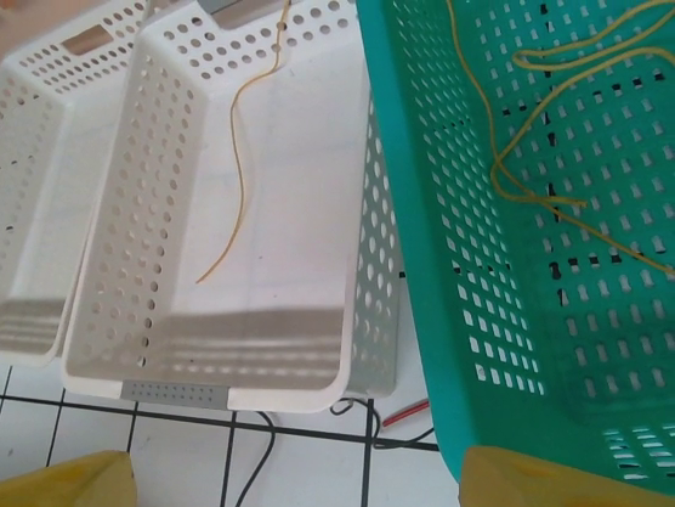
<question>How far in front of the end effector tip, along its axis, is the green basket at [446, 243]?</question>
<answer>111 millimeters.</answer>
